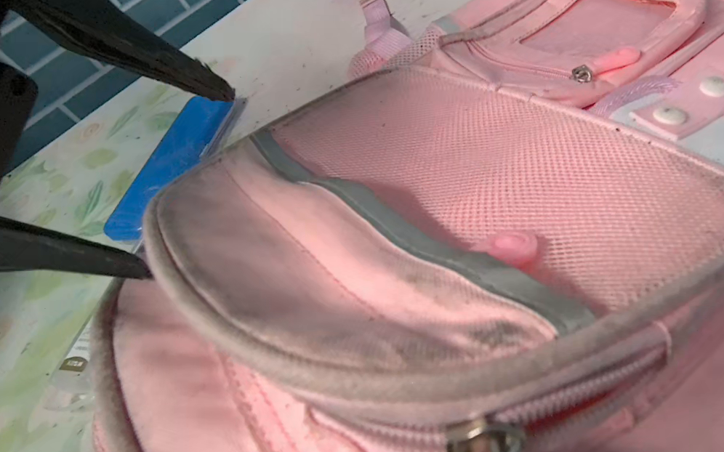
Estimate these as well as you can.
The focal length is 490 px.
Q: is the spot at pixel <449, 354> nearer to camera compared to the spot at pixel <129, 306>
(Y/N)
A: Y
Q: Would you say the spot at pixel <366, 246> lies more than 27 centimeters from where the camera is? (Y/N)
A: N
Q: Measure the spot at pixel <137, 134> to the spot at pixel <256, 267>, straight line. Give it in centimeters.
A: approximately 50.1 centimeters
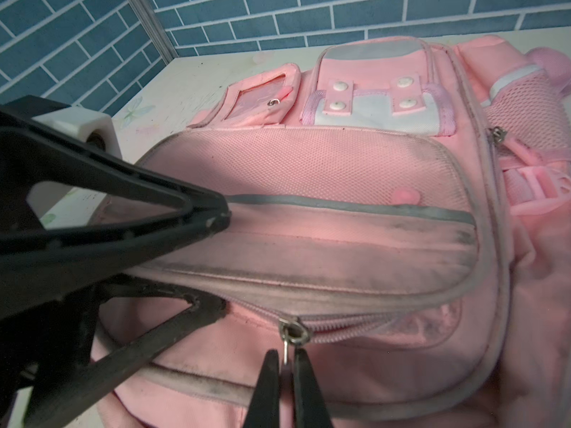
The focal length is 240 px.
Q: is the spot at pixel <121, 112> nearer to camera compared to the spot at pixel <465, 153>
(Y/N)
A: N
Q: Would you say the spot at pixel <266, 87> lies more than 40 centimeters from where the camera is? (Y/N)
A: N
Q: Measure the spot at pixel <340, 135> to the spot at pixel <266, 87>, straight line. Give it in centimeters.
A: approximately 12.9 centimeters
